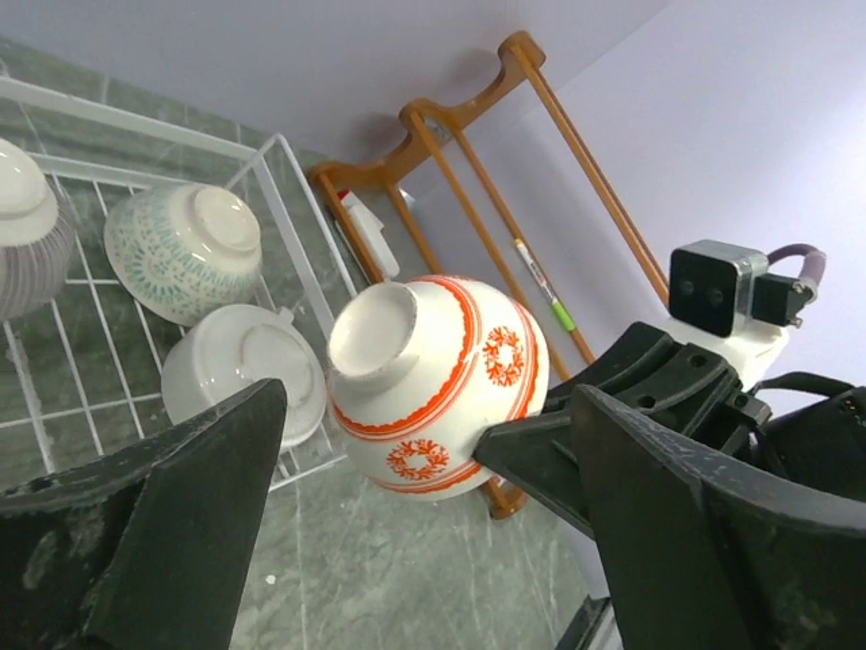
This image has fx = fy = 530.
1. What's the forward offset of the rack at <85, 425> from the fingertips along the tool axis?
86 millimeters.
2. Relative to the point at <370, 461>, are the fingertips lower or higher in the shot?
Higher.
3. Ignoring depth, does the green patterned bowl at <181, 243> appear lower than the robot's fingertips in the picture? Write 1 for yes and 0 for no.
0.
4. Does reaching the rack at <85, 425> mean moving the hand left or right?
Left.
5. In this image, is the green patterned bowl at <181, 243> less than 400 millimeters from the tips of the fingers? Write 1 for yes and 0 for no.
1
